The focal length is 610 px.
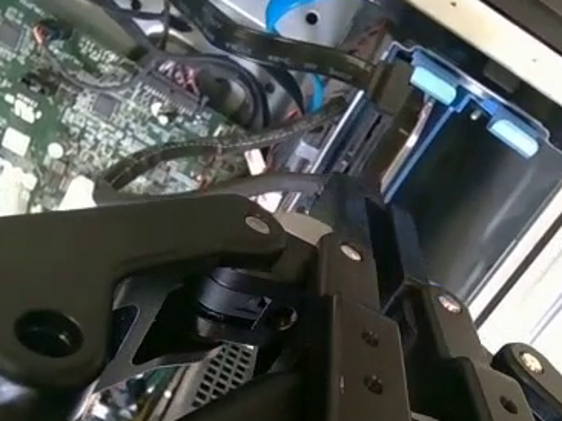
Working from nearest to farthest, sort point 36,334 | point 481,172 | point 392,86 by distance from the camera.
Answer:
point 36,334, point 392,86, point 481,172

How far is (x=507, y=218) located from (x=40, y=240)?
0.166m

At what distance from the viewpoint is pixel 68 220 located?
92mm

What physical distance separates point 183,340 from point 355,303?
0.106 ft

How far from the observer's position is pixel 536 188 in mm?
199

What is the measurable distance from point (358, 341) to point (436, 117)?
0.154 meters

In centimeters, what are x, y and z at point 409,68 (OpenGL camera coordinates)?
(3.3, 3.6, -15.6)

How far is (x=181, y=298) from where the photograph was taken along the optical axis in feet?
0.349

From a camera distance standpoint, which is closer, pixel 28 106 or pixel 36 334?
pixel 36 334

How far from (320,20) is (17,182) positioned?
0.715 ft

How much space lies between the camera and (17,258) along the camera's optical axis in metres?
0.081

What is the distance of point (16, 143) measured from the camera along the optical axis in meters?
0.359

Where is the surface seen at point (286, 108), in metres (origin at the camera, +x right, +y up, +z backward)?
(0.004, 0.055, -0.335)

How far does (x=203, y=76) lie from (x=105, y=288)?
0.263 m

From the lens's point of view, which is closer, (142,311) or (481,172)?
(142,311)

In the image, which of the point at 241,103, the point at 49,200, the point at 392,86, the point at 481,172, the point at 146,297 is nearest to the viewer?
the point at 146,297

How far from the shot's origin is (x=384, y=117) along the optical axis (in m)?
0.196

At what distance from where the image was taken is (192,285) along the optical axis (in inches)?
4.10

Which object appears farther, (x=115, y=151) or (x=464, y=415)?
(x=115, y=151)

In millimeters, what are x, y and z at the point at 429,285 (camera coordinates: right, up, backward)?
(32, -16, -127)

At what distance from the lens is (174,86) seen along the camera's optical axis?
332mm

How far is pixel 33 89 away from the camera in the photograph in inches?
13.71

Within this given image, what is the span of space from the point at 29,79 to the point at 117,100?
0.148ft
